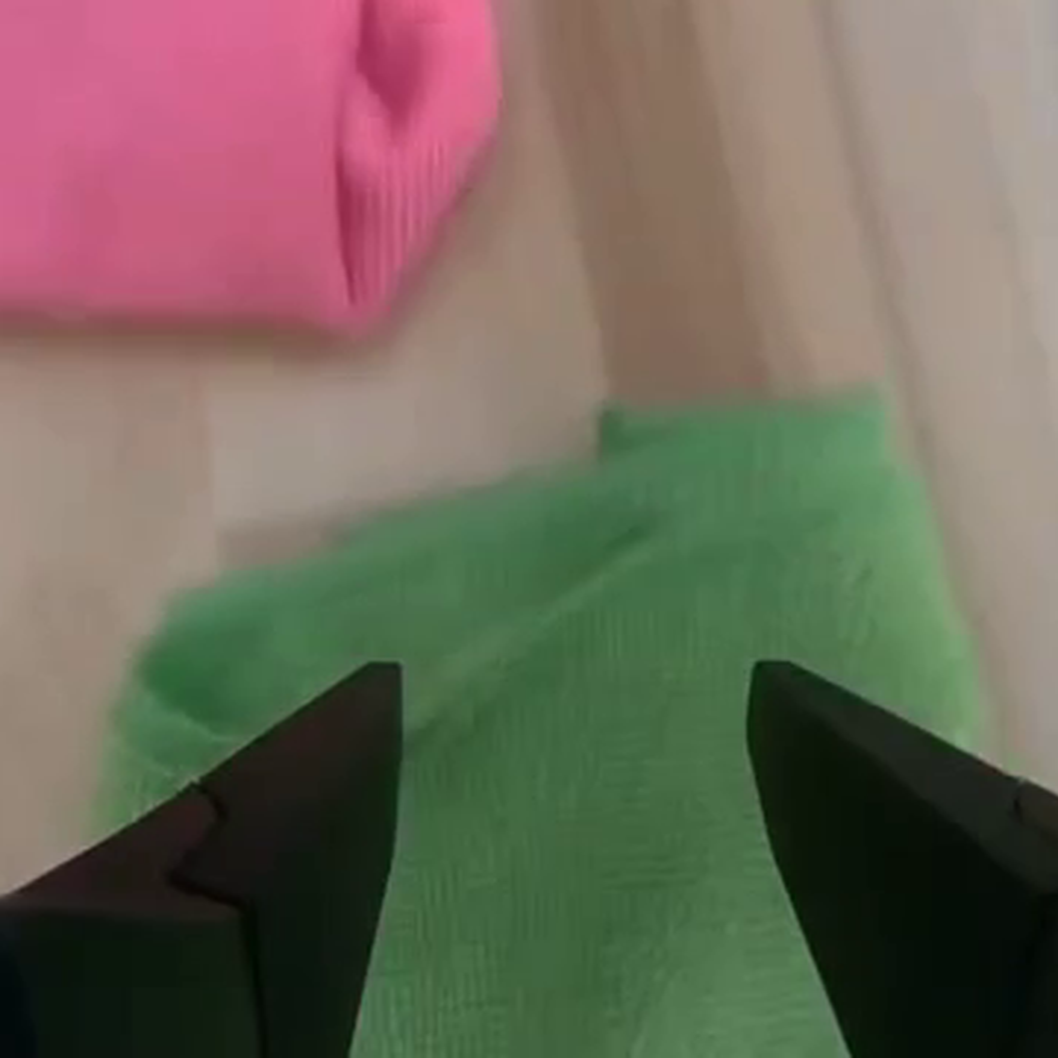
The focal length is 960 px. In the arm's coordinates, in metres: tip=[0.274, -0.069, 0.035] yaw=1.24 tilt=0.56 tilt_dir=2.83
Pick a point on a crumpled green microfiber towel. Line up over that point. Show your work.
Crumpled green microfiber towel: at (583, 733)
Going straight down, the gripper lands at: (573, 705)
Error right in the picture ≈ 0.002 m
Error up in the picture ≈ -0.005 m
Picture right, in the arm's axes = (cos(yaw), sin(yaw)) = (cos(1.24), sin(1.24)) = (0.325, 0.946)
Picture up, in the arm's axes = (-sin(yaw), cos(yaw)) = (-0.946, 0.325)
Move = error right × picture right + error up × picture up = 0.002 × (0.325, 0.946) + (-0.005) × (-0.946, 0.325) = (0.005, 0.000) m
Target = tip + move = (0.274, -0.069) + (0.005, 0.000) = (0.279, -0.069) m
Distance to move = √(0.005² + 0.000²) = 0.005 m
Lined up to begin with (within 0.02 m)? 0.005 < 0.02, so yes
